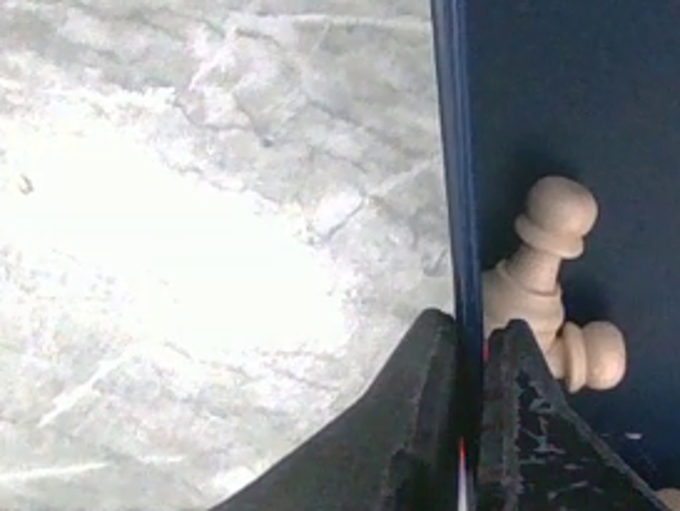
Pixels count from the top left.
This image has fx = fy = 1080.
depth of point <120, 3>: 19.7 centimetres
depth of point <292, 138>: 20.1 centimetres
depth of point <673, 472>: 20.9 centimetres
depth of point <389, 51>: 19.2 centimetres
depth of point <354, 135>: 19.9 centimetres
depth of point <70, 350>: 22.5 centimetres
